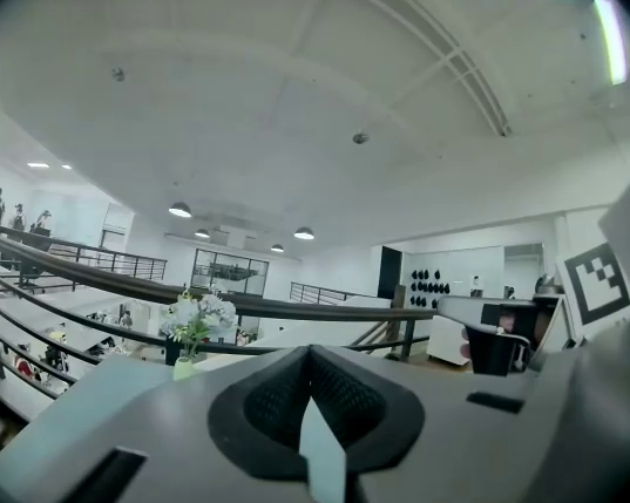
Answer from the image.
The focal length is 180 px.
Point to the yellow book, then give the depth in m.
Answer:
Not in this picture
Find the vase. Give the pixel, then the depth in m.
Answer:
column 184, row 368, 0.31 metres
